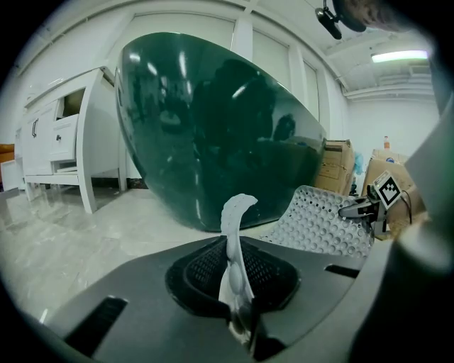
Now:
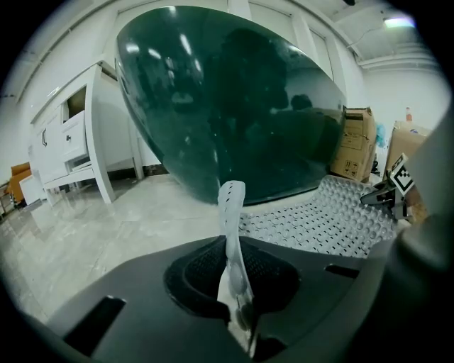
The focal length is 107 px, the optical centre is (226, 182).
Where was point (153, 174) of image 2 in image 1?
[136, 187]
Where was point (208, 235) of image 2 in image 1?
hidden
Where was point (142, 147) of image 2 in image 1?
[128, 159]
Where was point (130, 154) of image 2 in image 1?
[115, 165]
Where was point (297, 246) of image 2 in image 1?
hidden
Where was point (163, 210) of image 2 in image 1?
[144, 230]
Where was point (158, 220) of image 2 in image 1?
[138, 241]
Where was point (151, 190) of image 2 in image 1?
[133, 206]
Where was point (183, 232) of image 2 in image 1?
hidden
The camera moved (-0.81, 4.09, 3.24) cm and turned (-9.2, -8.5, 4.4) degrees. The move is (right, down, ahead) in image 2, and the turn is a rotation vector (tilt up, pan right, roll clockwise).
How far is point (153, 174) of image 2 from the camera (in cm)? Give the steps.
Match in image 1: (136, 187)
Lens distortion: too large to triangulate
Depth by eye ≈ 83.4 cm
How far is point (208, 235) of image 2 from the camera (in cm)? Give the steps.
Match in image 1: hidden, so can't triangulate
Depth by eye ≈ 26.9 cm
